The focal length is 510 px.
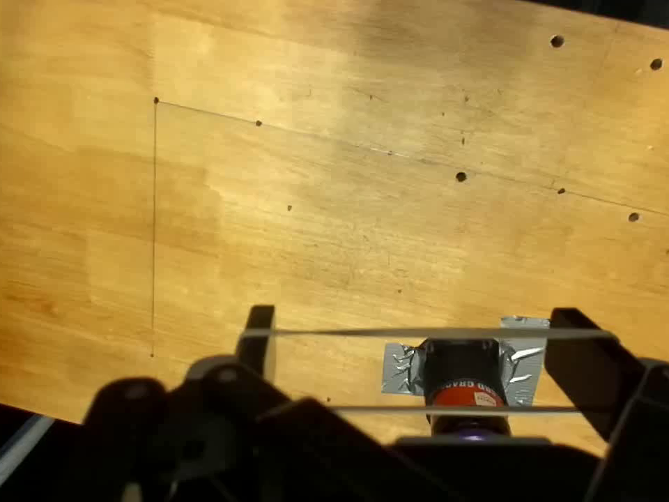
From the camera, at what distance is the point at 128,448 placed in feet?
0.29

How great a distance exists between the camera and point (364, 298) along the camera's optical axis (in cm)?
54.8

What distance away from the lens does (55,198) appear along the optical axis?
55.2 centimetres

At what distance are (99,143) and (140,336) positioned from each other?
9.33 inches

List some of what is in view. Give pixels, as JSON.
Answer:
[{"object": "band", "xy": [356, 332]}]

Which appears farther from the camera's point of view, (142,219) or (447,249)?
(142,219)

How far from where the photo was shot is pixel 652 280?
1.625 feet

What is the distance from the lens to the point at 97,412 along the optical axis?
0.325 feet

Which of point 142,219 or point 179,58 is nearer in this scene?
point 179,58

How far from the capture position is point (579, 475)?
0.09 metres

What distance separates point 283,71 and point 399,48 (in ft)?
0.34

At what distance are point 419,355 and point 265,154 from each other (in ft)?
0.90

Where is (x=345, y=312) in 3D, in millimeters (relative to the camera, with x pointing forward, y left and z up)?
(558, -12, -67)

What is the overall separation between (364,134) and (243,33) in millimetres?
139

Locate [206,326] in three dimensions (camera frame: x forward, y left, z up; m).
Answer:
(0.594, 0.150, -0.089)

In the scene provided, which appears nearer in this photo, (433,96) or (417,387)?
(433,96)

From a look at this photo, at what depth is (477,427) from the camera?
1.457ft

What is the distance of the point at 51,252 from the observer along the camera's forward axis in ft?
1.92
